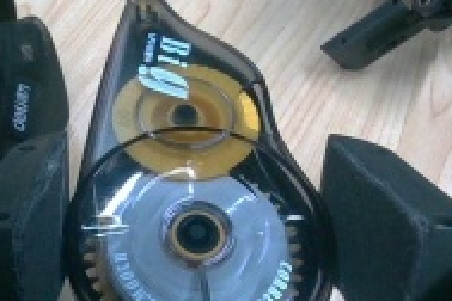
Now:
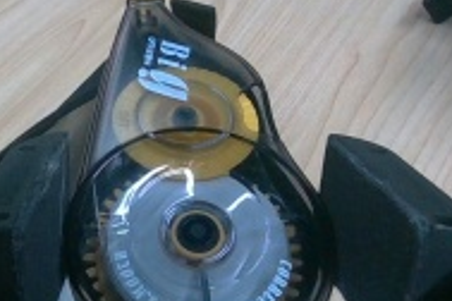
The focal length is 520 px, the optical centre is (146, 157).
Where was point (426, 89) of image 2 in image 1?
[276, 37]
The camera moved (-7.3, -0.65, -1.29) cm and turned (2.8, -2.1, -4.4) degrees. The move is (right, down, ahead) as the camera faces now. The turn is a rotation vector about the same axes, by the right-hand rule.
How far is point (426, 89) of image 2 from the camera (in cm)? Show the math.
Same point in image 1: (276, 37)
Lens distortion: small
Without the rotation = (276, 37) rotated by (-2.8, 2.1, 4.4) degrees = (303, 73)
Disparity in x = 303 − 426 = -123 px
Pixels from centre = 303 − 146 = 157 px
Depth = (focal length × move right − pixels from centre × move ahead) / disparity = (520 × (-7.3) − 157 × (-1.29)) / (-123) = (-3796 − (-202.53)) / (-123) = -3593.47 / (-123) = 29.2 cm
